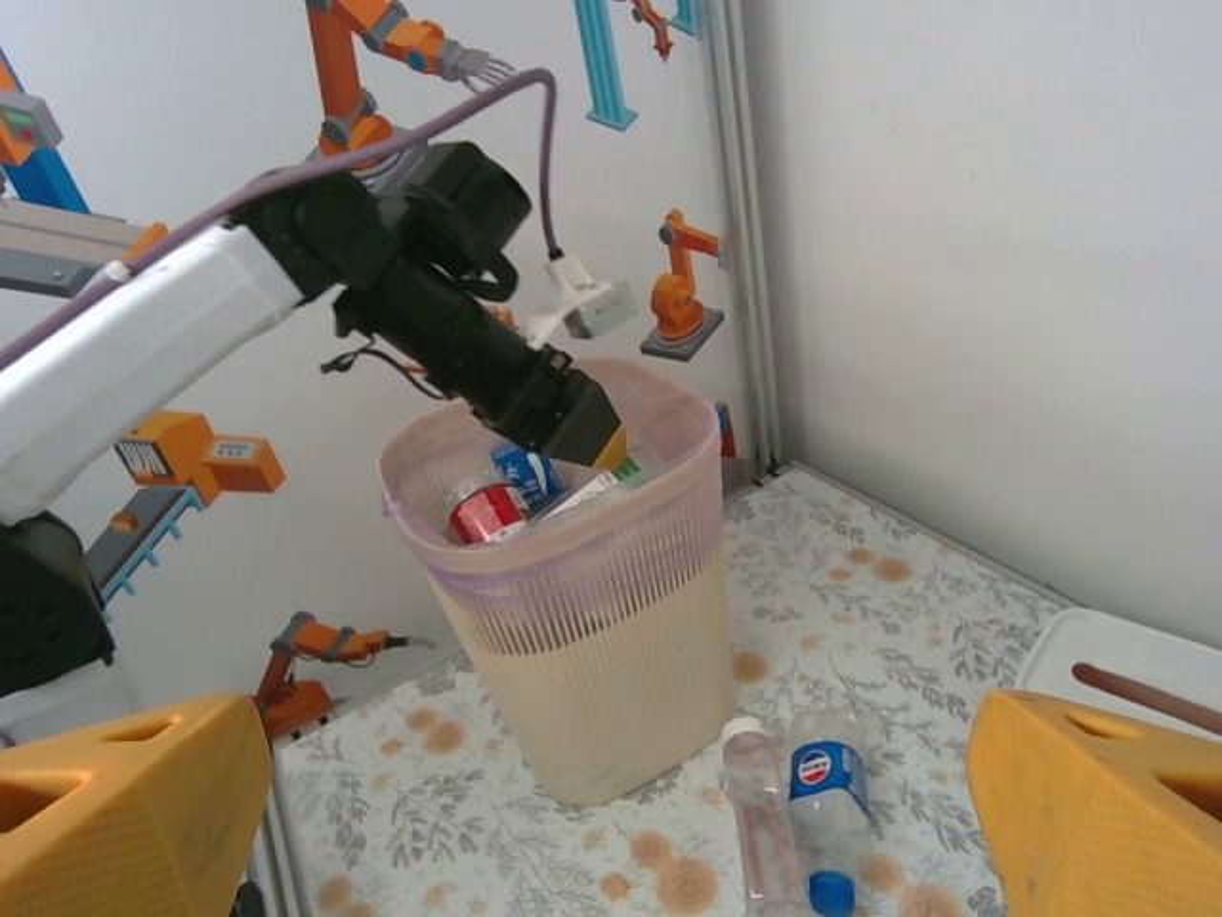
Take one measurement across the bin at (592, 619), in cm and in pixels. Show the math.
Physical span: about 22.0 cm
Opposite edges: (460, 641), (721, 497)
Span in the image = sqrt((721 - 460)^2 + (641 - 497)^2) = 298 px
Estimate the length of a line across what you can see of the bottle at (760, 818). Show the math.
Physical span: about 3.9 cm
Opposite edges: (737, 823), (787, 814)
Span in the image = sqrt((787 - 737)^2 + (823 - 814)^2) = 51 px
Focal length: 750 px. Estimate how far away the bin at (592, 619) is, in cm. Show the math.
Distance from the camera = focal length * physical span / span in the image = 750 * 22.0 / 298 = 55.4 cm
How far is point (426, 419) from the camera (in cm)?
65.6
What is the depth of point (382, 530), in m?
0.826
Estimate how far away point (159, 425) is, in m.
0.675
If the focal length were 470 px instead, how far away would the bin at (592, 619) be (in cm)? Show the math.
Distance from the camera = focal length * physical span / span in the image = 470 * 22.0 / 298 = 34.7 cm
